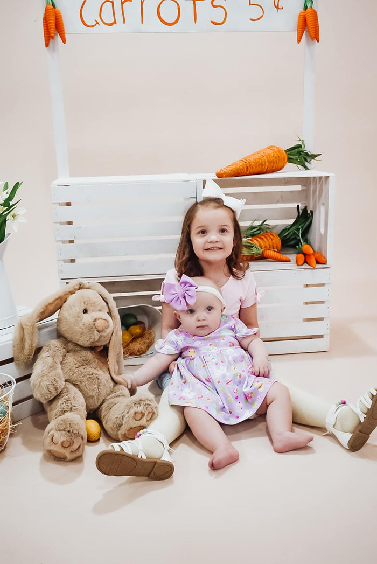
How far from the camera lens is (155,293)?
8.49 feet

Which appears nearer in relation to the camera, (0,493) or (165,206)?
(0,493)

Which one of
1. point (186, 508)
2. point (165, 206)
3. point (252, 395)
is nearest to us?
point (186, 508)

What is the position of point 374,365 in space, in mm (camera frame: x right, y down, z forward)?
(793, 356, 2322)

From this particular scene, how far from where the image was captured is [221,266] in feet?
6.97

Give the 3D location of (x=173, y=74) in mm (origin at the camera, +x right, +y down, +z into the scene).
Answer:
(-94, -1268, 3322)

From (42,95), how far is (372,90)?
2053 millimetres

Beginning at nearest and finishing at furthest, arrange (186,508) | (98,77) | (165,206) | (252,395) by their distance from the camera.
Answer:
(186,508) < (252,395) < (165,206) < (98,77)

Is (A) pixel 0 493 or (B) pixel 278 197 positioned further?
(B) pixel 278 197

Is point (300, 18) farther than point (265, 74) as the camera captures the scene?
No

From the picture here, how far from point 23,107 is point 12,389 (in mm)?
2180

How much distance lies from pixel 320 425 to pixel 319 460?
164mm

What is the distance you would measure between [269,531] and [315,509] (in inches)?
6.1

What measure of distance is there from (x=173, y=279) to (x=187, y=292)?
23 cm

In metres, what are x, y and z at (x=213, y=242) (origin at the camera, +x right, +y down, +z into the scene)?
(0.09, -0.15, 2.01)

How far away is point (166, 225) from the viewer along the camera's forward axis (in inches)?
92.4

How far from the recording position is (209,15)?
2.37 metres

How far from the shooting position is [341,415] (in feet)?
5.60

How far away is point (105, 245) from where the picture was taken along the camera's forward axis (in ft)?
7.68

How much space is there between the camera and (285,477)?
1.58 m

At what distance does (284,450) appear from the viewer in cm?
169

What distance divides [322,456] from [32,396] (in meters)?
1.06

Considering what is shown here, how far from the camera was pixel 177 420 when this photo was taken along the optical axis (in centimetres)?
178
